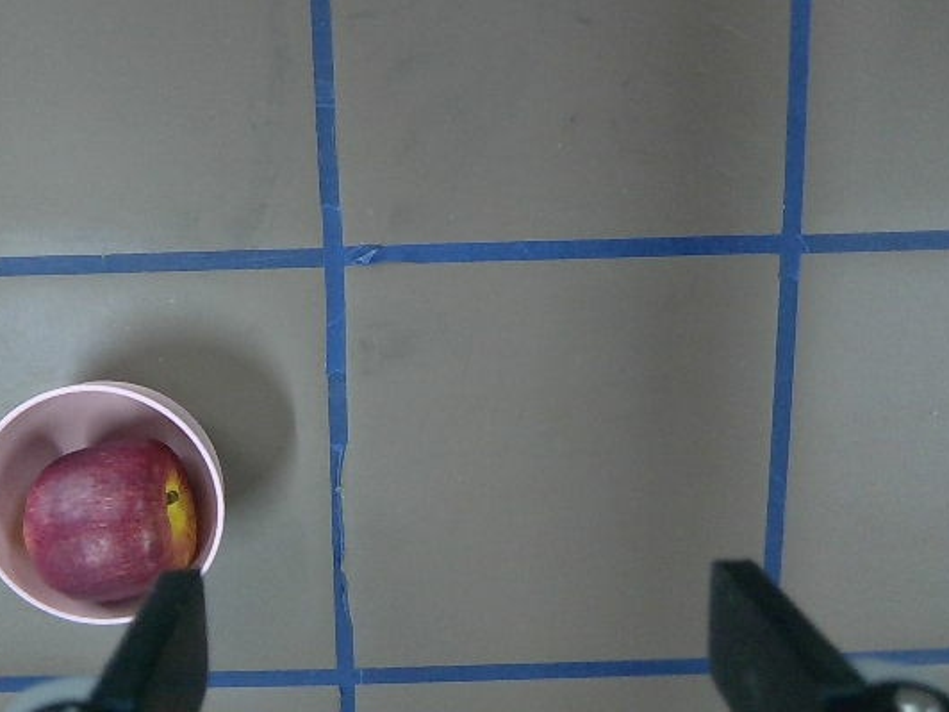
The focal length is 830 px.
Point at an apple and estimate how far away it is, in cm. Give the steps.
Position in the image: (111, 511)
Edges: (91, 449), (128, 596)
Size in the image = √((128 - 91)² + (596 - 449)²) = 152 px
Physical size ≈ 6.9 cm
Distance from the camera = focal length · physical size / size in the image = 830 · 6.9 / 152 = 37.7 cm
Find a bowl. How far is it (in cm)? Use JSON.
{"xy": [68, 418], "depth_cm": 42.6}
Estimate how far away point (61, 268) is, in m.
0.422
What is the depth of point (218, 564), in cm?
45.0
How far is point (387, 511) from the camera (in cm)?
44.4
